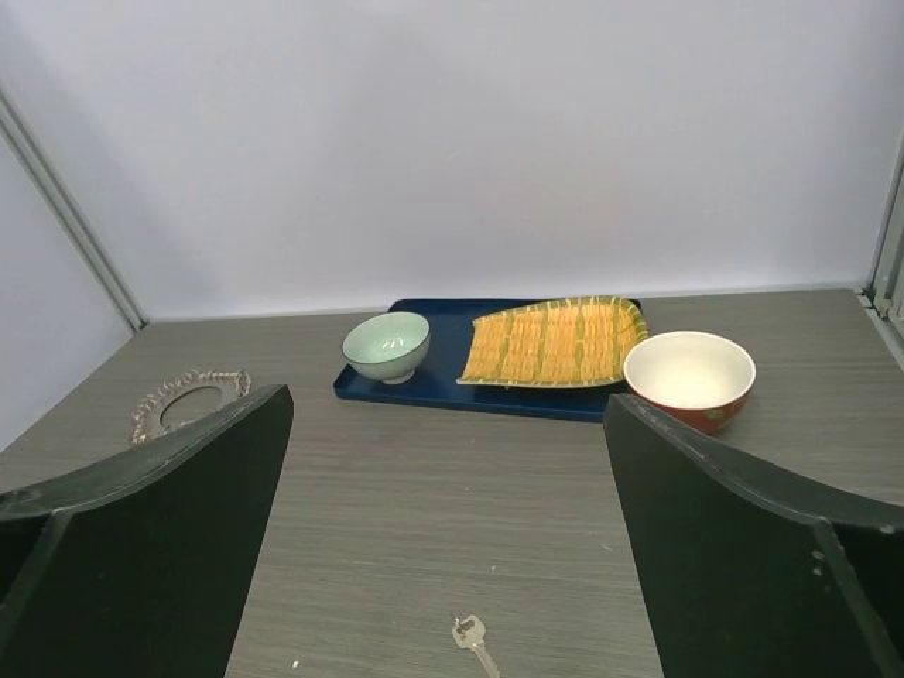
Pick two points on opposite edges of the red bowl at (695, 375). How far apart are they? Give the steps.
True size ≈ 11.6 cm
Opposite edges: (637, 346), (745, 400)
Apparent size = sqrt((745 - 637)^2 + (400 - 346)^2) = 121 px
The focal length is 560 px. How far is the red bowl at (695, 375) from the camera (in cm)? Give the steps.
Depth = focal length * true size / apparent size = 560 * 11.6 / 121 = 53.7 cm
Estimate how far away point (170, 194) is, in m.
0.86
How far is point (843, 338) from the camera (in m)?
0.60
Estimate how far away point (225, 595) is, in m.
0.11
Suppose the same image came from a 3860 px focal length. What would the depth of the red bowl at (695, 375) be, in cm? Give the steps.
Depth = focal length * true size / apparent size = 3860 * 11.6 / 121 = 370.0 cm
